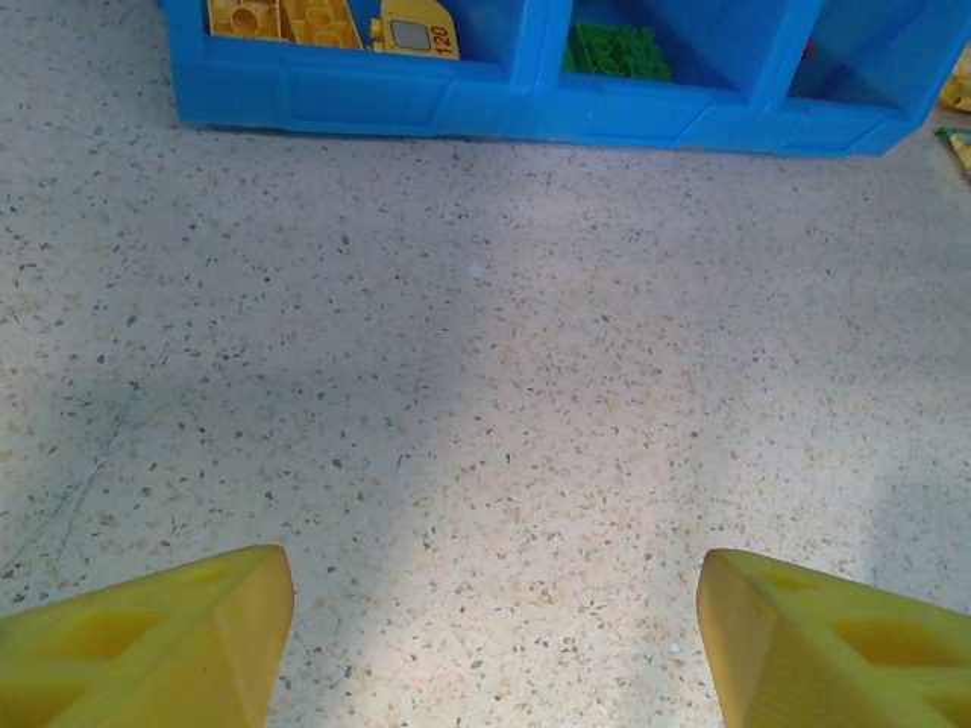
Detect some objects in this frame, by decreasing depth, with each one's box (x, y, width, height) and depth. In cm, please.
- blue plastic bin: [164, 0, 807, 156]; 46.3 cm
- green toy brick: [567, 23, 105, 57]; 36.9 cm
- yellow toy brick: [370, 0, 90, 59]; 29.7 cm

